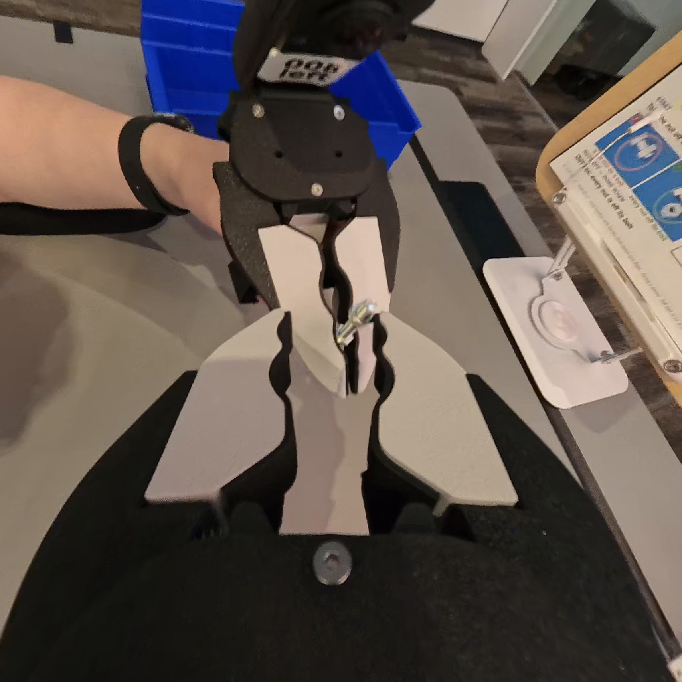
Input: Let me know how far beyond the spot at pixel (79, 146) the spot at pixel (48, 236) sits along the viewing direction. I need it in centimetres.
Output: 7.4 cm behind.
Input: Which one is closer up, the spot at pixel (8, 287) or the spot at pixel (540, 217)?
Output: The spot at pixel (8, 287) is closest.
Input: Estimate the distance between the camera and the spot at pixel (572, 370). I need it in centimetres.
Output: The depth is 43.8 cm.
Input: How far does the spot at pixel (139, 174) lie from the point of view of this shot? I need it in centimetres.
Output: 22.8 cm from the camera.
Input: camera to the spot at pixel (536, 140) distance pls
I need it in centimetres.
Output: 238.9 cm from the camera.
